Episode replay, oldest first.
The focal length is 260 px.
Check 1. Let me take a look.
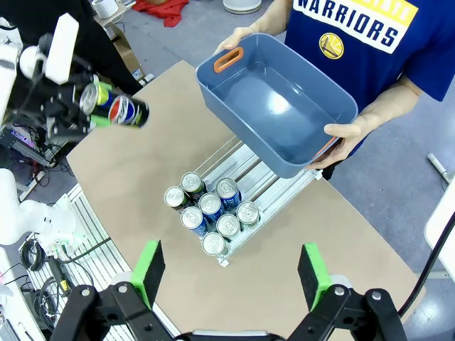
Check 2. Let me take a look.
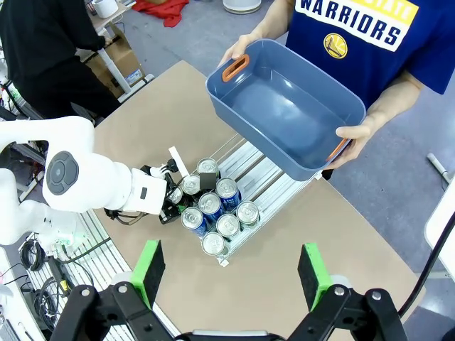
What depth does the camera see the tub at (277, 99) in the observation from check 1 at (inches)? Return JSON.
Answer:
{"value_in": 22}
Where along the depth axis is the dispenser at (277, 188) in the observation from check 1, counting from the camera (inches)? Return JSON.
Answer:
{"value_in": 28}
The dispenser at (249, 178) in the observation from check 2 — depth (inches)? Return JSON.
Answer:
{"value_in": 29}
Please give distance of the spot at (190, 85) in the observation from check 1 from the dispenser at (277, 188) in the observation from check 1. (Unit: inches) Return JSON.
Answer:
{"value_in": 19}
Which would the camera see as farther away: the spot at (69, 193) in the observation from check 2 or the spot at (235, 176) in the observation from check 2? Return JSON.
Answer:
{"value": "spot at (235, 176) in the observation from check 2"}
